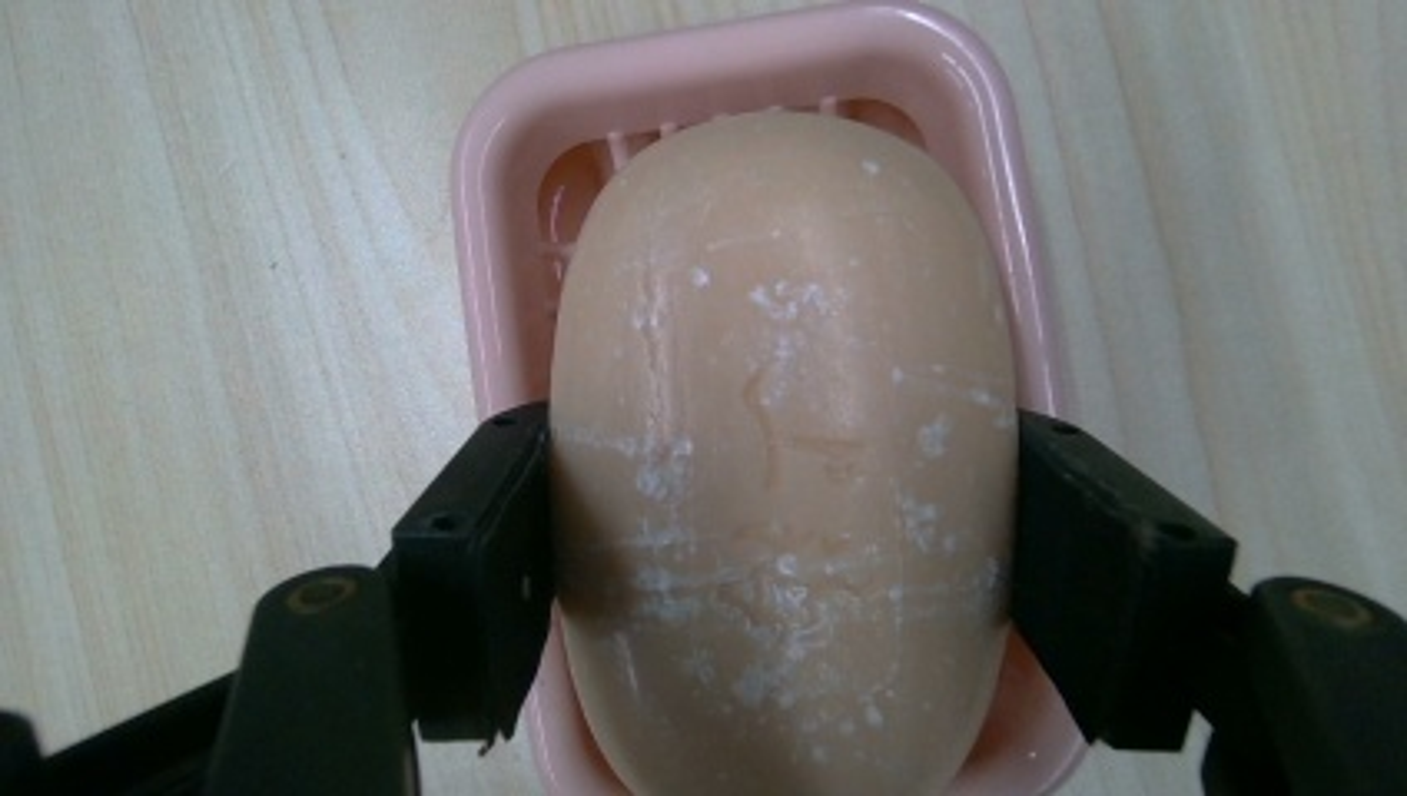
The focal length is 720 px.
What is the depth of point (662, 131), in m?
0.11
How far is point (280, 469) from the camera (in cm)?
14.3
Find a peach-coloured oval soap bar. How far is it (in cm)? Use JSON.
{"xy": [784, 409], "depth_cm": 7.3}
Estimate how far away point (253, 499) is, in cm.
14.3
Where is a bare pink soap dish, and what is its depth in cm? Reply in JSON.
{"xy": [881, 64], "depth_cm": 10.7}
